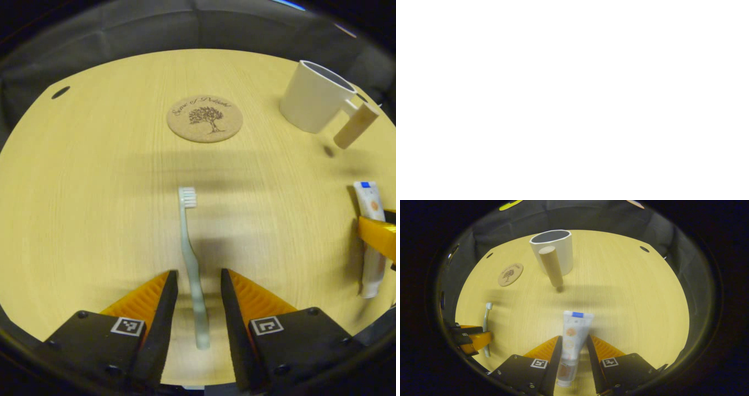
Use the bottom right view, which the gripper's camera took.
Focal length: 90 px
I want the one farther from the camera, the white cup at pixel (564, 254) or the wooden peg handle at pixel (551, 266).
the white cup
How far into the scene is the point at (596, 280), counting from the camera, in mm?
approx. 187 millimeters
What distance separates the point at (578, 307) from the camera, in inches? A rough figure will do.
approx. 6 inches
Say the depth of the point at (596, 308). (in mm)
approx. 160 millimeters
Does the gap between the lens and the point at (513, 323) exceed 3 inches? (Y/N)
Y
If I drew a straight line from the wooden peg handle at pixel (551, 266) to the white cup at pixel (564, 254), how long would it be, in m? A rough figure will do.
approx. 0.06 meters
